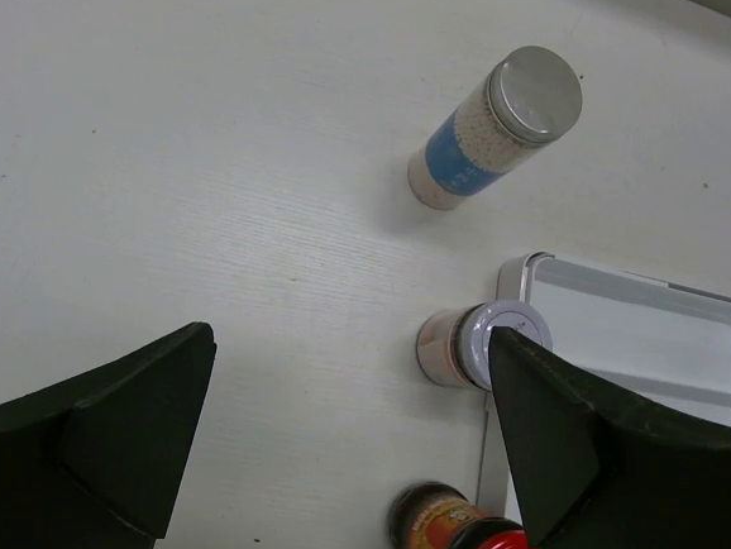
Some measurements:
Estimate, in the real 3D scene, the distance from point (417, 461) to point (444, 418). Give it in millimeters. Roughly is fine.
It comes to 39mm.
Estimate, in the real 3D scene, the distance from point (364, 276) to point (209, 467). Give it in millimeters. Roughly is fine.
It comes to 181mm.
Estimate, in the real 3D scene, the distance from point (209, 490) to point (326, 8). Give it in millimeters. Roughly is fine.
It comes to 398mm.
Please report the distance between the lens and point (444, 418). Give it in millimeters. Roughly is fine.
I'd say 396mm.
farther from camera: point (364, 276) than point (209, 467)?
yes
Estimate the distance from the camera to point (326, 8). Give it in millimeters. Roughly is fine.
The depth is 430mm.
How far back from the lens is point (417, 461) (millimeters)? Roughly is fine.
About 385mm.
